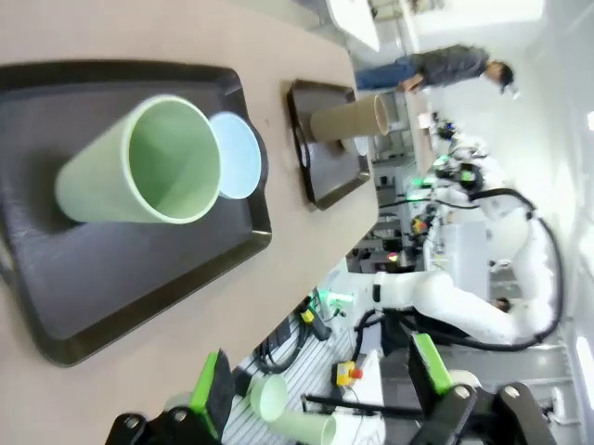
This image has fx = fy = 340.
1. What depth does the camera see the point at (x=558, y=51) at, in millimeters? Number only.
2901
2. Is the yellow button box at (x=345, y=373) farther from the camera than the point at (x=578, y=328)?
No
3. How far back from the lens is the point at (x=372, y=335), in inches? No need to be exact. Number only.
95
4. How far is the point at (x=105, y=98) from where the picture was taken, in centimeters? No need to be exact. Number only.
32
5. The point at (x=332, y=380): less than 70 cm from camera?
No
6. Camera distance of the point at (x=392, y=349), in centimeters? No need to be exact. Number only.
243
